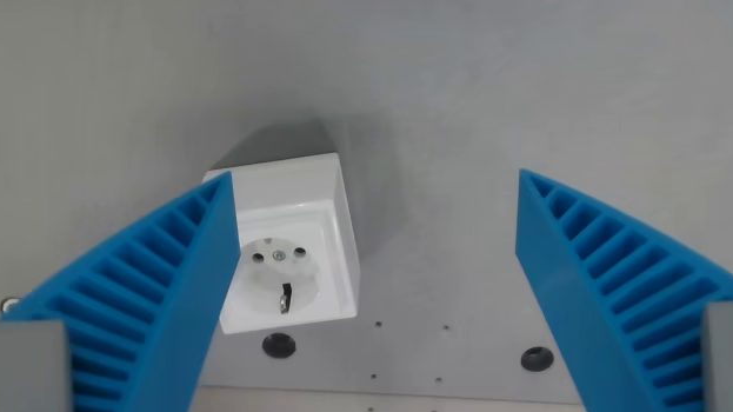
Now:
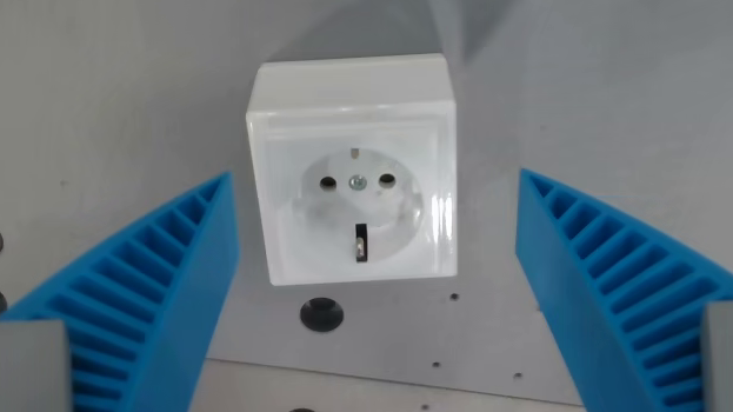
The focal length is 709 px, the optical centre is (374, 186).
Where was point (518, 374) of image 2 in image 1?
[438, 379]
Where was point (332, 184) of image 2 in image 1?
[260, 258]
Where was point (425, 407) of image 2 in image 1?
[370, 410]
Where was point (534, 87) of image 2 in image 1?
[409, 169]
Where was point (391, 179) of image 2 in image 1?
[302, 251]
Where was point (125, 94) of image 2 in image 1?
[112, 201]
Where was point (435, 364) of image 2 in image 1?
[373, 375]
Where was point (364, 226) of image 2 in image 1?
[288, 285]
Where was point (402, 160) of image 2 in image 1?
[301, 243]
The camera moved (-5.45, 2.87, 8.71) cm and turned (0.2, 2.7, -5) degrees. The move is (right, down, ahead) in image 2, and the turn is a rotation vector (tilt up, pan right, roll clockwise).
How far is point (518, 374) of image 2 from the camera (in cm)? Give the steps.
Match in image 1: (438, 379)
Lens distortion: small
With the camera's turn undone = (438, 379) rotated by (-0.2, -2.7, 5) degrees = (387, 385)
Shift in x = 387 − 518 = -131 px
Pixels from centre = 387 − 374 = 13 px
Depth = (focal length × move right − pixels from centre × move ahead) / shift = (709 × (-5.45) − 13 × 8.71) / (-131) = (-3864.05 − 113.23) / (-131) = -3977.28 / (-131) = 30.4 cm
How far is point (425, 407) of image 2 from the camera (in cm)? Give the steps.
Match in image 1: (370, 410)
Lens distortion: small
With the camera's turn undone = (370, 410) rotated by (-0.2, -2.7, 5) degrees = (317, 411)
Shift in x = 317 − 425 = -108 px
Pixels from centre = 317 − 374 = -57 px
Depth = (focal length × move right − pixels from centre × move ahead) / shift = (709 × (-5.45) − (-57) × 8.71) / (-108) = (-3864.05 − (-496.47)) / (-108) = -3367.58 / (-108) = 31.2 cm
